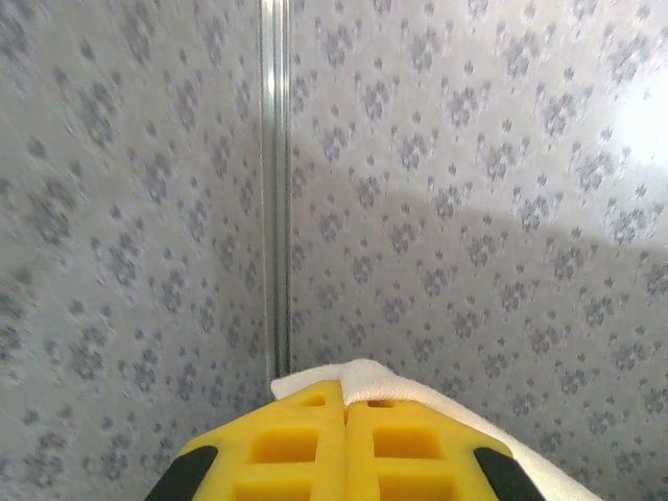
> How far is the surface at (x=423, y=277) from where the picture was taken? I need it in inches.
25.1 inches
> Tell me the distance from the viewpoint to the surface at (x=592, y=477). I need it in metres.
0.684 metres
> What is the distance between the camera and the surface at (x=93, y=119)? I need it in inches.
12.6 inches
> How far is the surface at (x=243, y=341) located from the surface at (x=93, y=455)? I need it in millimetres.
282 millimetres
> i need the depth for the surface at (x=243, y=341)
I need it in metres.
0.641 metres
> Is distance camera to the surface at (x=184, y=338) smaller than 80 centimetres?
yep
